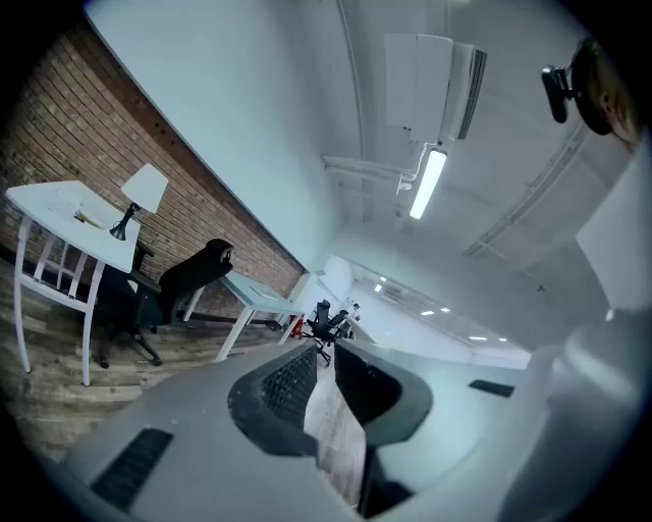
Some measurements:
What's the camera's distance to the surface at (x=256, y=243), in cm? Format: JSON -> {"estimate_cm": 195.2}
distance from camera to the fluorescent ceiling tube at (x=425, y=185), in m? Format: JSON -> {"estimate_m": 1.660}
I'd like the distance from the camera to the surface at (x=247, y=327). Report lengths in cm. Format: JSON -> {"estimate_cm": 227.9}
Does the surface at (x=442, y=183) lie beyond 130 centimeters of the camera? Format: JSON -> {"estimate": true}
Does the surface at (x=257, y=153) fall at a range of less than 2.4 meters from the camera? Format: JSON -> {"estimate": true}
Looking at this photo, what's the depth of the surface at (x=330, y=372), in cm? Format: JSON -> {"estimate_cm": 245.5}
